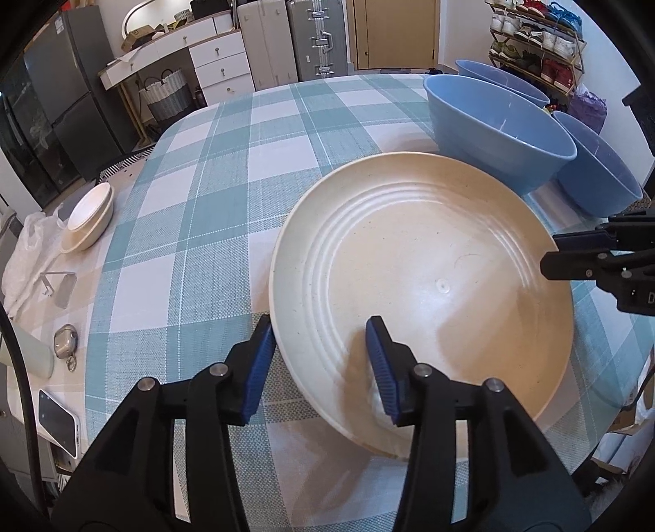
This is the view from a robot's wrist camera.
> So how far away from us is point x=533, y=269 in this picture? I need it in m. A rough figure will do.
0.16 m
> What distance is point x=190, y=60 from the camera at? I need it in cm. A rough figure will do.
134 cm
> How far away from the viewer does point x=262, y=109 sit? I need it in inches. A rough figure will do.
17 in
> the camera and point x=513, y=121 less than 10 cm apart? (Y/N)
N
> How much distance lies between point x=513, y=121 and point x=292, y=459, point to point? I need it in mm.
457 mm
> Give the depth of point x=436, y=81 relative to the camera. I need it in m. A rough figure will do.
0.23 m
